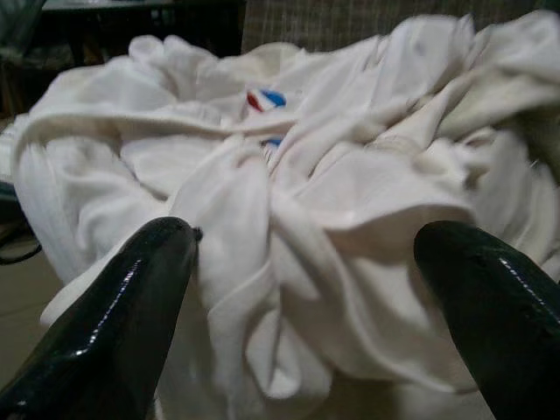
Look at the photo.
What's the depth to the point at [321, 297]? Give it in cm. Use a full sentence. The distance between the lens and the point at [321, 297] is 10 cm.
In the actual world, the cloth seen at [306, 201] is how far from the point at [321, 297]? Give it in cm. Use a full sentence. Going straight from the cloth seen at [306, 201] to the point at [321, 297] covers 3 cm.
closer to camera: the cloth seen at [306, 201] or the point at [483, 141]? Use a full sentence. Between the point at [483, 141] and the cloth seen at [306, 201], the nearer to the camera turns out to be the cloth seen at [306, 201].
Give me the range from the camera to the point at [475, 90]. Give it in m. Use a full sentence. The camera sees the point at [475, 90] at a depth of 0.19 m.
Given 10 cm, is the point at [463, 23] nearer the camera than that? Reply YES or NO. NO.
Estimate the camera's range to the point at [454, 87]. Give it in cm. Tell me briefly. The depth of the point at [454, 87] is 19 cm.
